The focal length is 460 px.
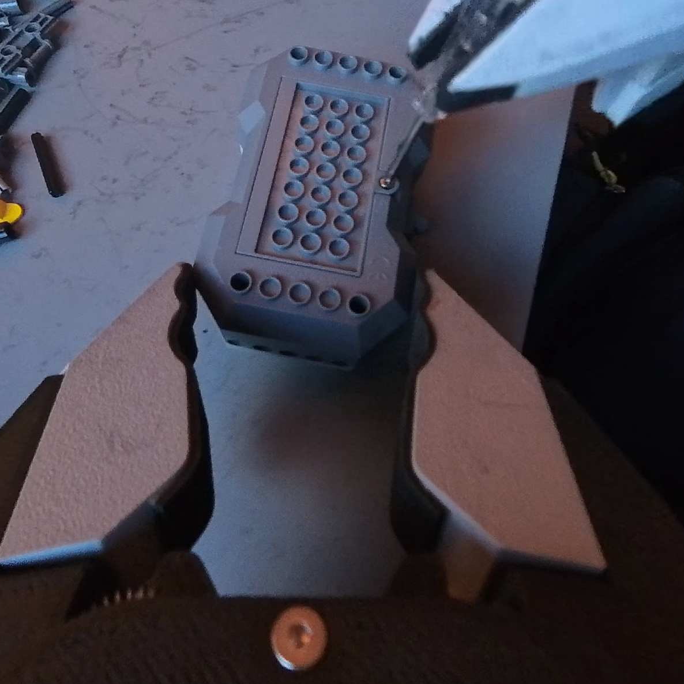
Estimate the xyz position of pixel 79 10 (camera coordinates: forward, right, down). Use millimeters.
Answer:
(198, -124, -156)

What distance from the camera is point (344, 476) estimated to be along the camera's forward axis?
0.151 m

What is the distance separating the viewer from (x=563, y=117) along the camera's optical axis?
0.192m

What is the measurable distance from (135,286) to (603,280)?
21.4 centimetres

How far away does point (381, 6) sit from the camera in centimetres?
20.5

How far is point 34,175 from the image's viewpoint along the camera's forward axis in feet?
0.571

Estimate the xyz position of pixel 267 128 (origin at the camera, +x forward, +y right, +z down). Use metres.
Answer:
(0.136, -0.023, -0.066)

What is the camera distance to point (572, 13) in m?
0.089

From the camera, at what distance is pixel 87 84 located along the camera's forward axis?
0.187 metres

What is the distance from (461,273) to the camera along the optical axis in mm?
172

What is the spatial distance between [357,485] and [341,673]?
10.1 centimetres

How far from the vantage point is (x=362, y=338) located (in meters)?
0.128

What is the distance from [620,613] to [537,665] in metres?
0.016

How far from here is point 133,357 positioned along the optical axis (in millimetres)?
92

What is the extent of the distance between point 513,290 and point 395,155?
6.7 centimetres

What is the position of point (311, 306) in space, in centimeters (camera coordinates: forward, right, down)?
(12.4, -0.9, -1.0)
